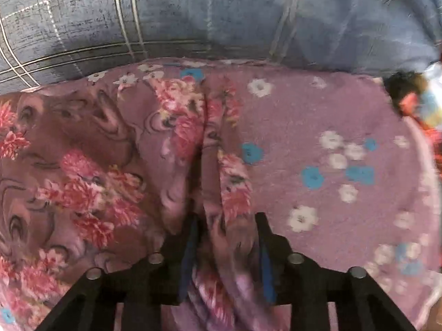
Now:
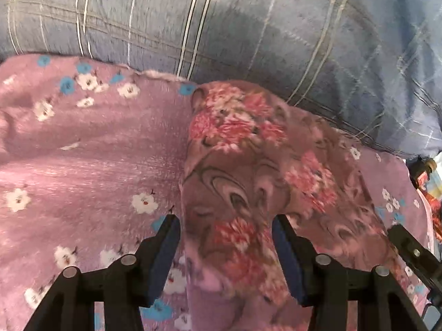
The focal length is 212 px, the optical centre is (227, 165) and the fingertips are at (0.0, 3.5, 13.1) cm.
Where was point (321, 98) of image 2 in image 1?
[167, 32]
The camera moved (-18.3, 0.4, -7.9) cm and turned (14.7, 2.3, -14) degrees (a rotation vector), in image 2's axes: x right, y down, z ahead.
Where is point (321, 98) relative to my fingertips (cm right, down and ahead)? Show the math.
In image 1: (167, 32)
Lens distortion: too large to triangulate
Estimated depth: about 29.7 cm
Right of the camera: about 14.9 cm
Down from the camera: about -10.5 cm
Offset = (right, down, depth) - fingertips = (14.9, -10.5, 29.7) - (0.0, 3.5, 13.1) = (14.9, -14.0, 16.6) cm
Would the fingertips close on that exact spot? no
